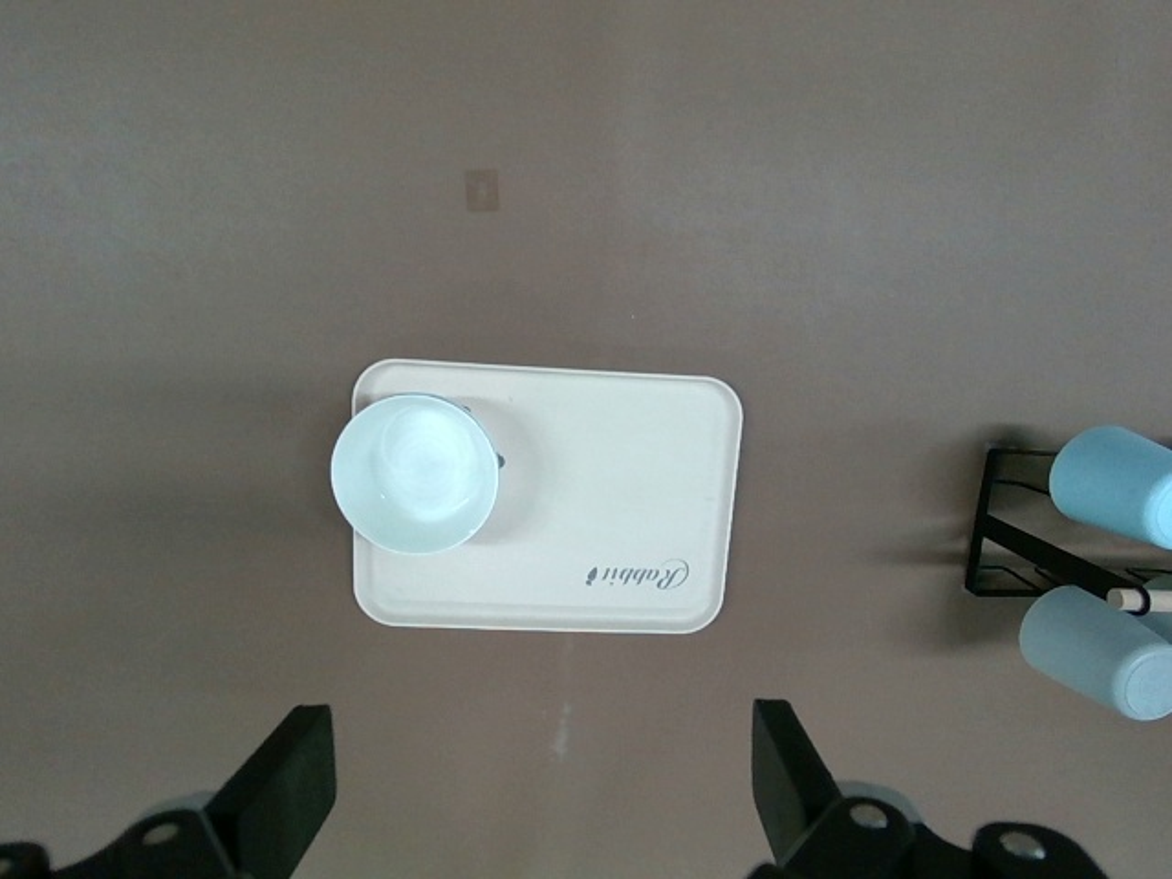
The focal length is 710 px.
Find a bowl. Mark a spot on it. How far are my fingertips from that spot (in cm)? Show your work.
Where the fingertips would meet: at (547, 715), depth: about 16.4 cm
Bowl: at (416, 473), depth: about 55.4 cm
Ahead = object depth - fingertip depth = 55.4 - 16.4 = 39.0 cm
Right of the fingertips: about -12.6 cm
Down from the fingertips: about -4.2 cm
Total distance = sqrt(ahead^2 + right^2 + down^2) = sqrt(39.0^2 + (-12.6)^2 + (-4.2)^2) = 41.2 cm
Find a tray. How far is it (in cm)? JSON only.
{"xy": [623, 475], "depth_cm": 58.2}
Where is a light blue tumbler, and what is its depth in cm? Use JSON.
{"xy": [1108, 480], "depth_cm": 48.1}
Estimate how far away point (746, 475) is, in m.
0.593
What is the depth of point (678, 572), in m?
0.603
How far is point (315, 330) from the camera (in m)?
0.544
